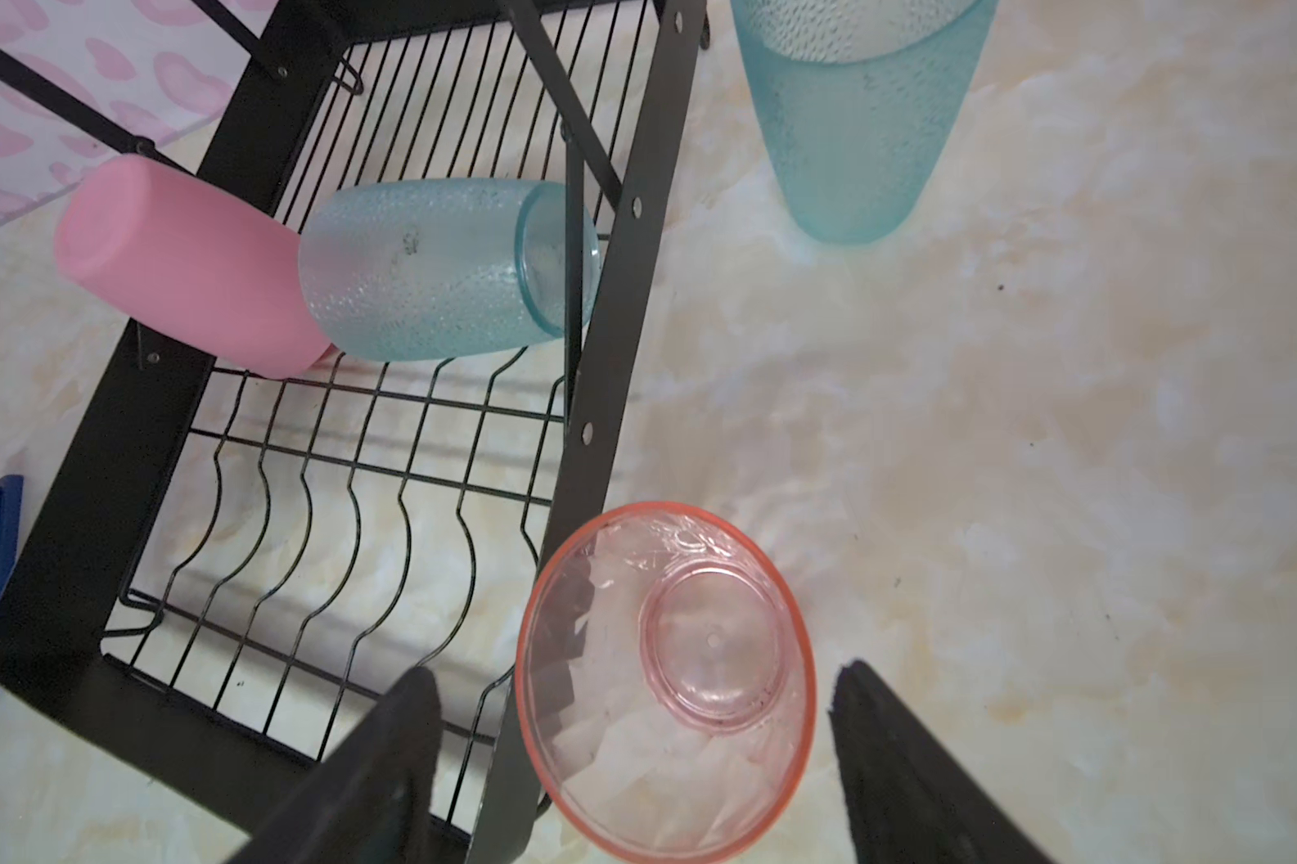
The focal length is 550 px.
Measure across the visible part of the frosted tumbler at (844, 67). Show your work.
Physical span ≈ 6.8 cm
Edges: (745, 67), (975, 67)
Apparent span = 975 - 745 = 230 px
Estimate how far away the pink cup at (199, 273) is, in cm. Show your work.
Physical span ≈ 6.9 cm
Edges: (170, 335), (237, 198)
Apparent span = √((237 - 170)² + (335 - 198)²) = 153 px
Distance from the camera = focal length · physical span / apparent span = 550 · 6.9 / 153 = 24.8 cm
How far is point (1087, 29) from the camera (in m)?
0.250
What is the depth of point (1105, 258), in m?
0.221
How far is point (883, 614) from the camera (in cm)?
21.0
